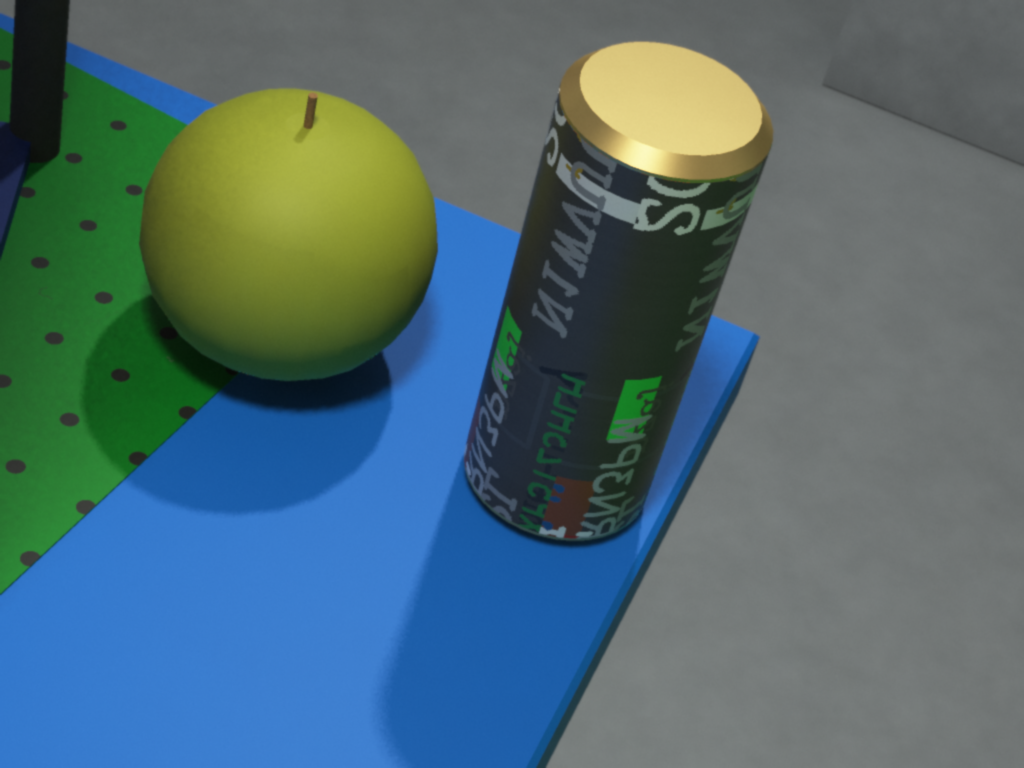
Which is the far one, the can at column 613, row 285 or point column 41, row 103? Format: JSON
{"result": "point column 41, row 103"}
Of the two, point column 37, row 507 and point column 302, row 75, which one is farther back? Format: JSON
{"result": "point column 302, row 75"}
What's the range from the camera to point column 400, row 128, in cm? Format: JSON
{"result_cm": 219.6}
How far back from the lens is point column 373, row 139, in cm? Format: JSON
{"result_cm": 56.5}
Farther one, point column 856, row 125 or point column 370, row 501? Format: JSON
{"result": "point column 856, row 125"}
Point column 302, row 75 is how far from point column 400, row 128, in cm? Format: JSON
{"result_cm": 12.7}
